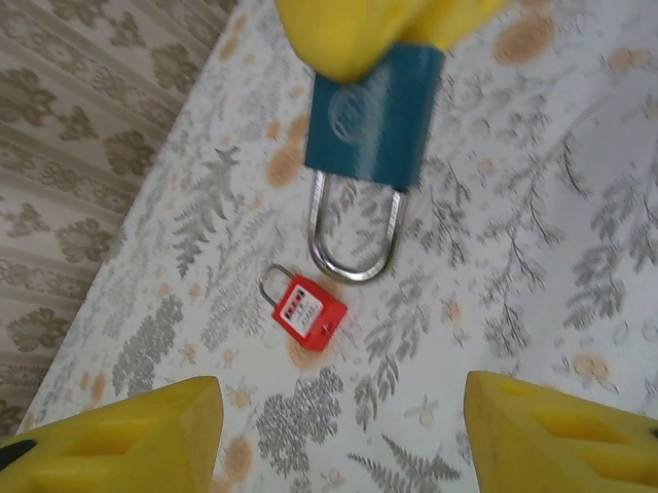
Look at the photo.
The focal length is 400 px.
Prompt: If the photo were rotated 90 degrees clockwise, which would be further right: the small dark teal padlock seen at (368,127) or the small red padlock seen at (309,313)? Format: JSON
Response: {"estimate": "the small dark teal padlock"}

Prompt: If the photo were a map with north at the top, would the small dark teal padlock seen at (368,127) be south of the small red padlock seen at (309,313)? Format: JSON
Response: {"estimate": "no"}

